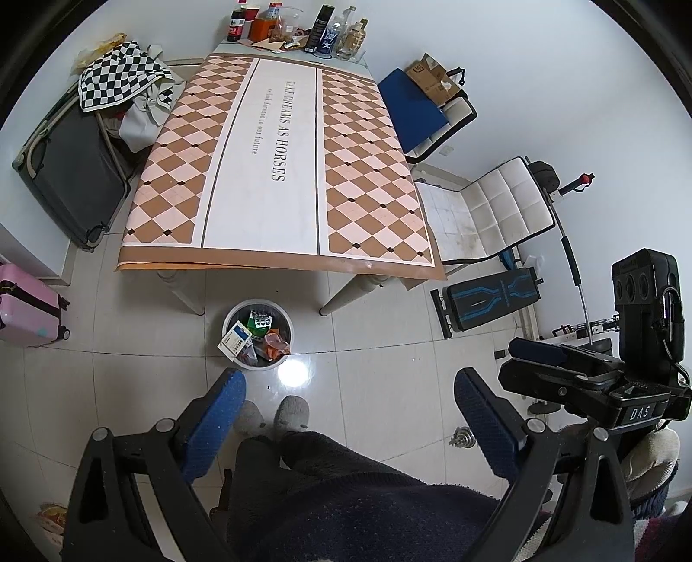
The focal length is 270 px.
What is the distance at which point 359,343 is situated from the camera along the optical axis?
124.8cm

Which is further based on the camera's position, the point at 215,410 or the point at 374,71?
the point at 374,71

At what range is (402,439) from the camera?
3.855 feet

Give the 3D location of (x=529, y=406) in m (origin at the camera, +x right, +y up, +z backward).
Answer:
(1.507, -0.965, -1.702)

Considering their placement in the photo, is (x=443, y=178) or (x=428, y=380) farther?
(x=443, y=178)

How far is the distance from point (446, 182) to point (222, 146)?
196.0cm

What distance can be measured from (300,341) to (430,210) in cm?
85.3

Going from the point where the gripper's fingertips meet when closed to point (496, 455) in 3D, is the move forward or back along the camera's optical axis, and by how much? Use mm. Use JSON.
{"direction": "back", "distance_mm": 56}

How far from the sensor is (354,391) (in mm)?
1165

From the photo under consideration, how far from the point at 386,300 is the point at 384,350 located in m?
0.259

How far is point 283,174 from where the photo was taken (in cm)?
54.3

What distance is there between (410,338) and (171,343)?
1.155 m

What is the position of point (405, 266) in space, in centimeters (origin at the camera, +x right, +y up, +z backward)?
(12.8, 5.6, -59.2)

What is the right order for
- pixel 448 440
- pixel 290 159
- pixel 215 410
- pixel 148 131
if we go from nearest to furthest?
pixel 215 410 < pixel 290 159 < pixel 148 131 < pixel 448 440

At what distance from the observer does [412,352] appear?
1.346 m

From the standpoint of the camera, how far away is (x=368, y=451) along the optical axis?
1.097 meters

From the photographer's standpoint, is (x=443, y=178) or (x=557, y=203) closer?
(x=557, y=203)

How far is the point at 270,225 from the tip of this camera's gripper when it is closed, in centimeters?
42.7

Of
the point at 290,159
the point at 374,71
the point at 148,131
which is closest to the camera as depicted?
the point at 290,159

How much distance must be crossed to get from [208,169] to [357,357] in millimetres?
1000

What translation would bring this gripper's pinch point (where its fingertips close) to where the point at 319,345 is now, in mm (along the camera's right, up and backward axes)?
(-133, -206, -1040)

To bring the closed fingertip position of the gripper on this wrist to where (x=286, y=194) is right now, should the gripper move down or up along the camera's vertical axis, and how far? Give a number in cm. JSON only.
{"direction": "up", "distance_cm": 24.0}

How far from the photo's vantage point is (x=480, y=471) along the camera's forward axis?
1292 mm

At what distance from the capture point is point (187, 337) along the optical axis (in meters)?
0.953

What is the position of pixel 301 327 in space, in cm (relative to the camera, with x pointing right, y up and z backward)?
(-21.0, -15.9, -116.3)

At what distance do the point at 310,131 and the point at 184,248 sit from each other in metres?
0.454

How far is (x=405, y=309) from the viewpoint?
141.0 centimetres
